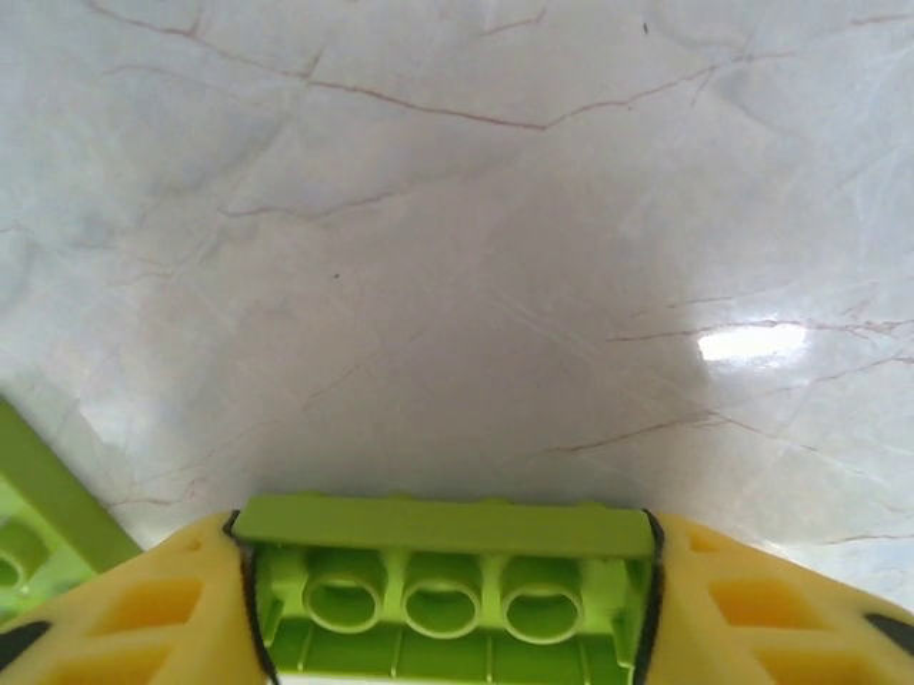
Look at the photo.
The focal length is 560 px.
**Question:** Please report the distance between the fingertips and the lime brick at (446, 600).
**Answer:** The lime brick at (446, 600) is 0.7 cm away.

